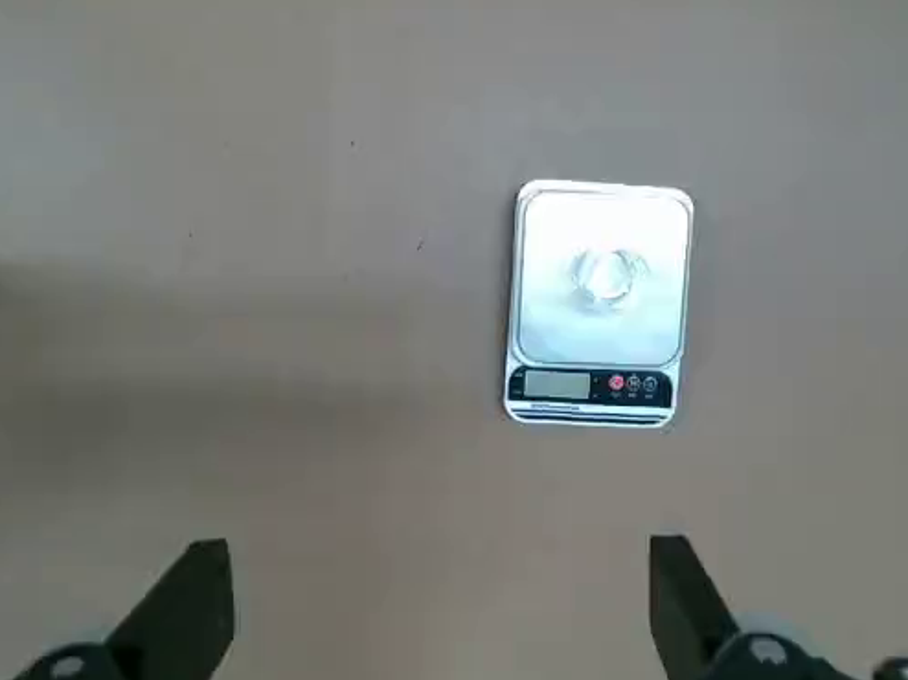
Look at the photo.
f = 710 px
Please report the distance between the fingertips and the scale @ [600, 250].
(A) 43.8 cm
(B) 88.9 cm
A
